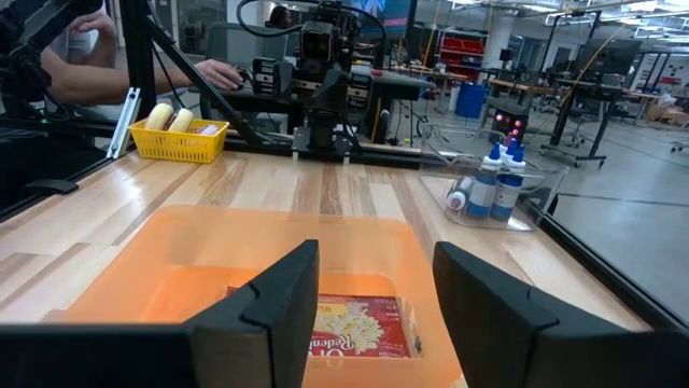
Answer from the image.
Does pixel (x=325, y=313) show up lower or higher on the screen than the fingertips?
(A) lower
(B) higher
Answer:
(A) lower
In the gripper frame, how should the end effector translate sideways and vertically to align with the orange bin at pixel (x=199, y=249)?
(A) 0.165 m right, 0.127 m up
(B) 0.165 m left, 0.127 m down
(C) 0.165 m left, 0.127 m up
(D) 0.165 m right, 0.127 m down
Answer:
(B) 0.165 m left, 0.127 m down
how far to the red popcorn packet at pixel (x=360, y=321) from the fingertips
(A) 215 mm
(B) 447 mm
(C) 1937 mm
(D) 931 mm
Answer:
(A) 215 mm
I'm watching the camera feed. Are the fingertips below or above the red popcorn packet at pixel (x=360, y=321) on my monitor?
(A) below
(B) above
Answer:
(B) above
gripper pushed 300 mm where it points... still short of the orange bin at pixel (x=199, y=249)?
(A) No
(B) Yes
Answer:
(A) No
